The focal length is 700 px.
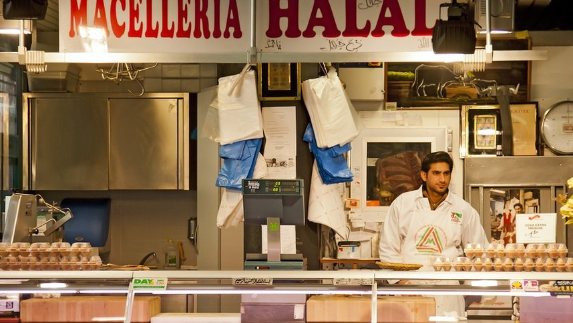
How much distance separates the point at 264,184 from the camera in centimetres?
377

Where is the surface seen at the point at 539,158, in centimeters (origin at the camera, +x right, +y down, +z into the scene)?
(226, -3, 622)

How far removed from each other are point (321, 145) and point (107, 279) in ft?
6.51

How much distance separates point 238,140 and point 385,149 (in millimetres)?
2103

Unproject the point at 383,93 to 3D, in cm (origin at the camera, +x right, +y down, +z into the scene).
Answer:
(90, -63, 650)

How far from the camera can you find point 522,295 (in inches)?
133

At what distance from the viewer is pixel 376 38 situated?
422cm

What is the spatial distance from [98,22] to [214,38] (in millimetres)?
733

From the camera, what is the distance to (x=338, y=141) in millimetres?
4980

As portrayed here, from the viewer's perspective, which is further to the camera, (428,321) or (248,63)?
(248,63)

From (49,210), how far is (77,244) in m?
1.33

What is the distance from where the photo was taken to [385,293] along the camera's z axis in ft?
11.3

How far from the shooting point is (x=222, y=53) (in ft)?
14.1

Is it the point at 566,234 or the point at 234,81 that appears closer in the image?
the point at 234,81

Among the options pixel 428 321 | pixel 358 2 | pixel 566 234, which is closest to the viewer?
pixel 428 321

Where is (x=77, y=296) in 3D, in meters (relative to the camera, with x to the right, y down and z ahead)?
(-1.09, 0.70, 3.65)

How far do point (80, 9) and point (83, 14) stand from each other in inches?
1.4

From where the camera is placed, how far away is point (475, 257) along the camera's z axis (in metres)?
3.54

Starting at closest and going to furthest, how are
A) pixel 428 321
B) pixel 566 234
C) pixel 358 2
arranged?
pixel 428 321 → pixel 358 2 → pixel 566 234

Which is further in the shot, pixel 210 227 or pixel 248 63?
pixel 210 227

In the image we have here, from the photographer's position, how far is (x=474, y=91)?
6.50 metres

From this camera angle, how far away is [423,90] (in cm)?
660

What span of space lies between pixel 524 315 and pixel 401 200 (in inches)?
78.6
